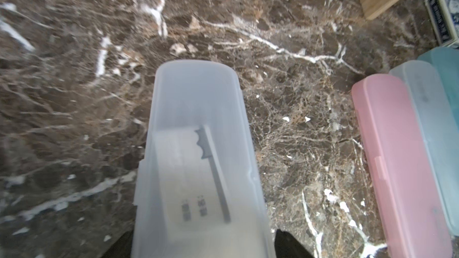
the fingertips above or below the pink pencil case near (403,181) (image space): Below.
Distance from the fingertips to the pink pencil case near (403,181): 24 cm.
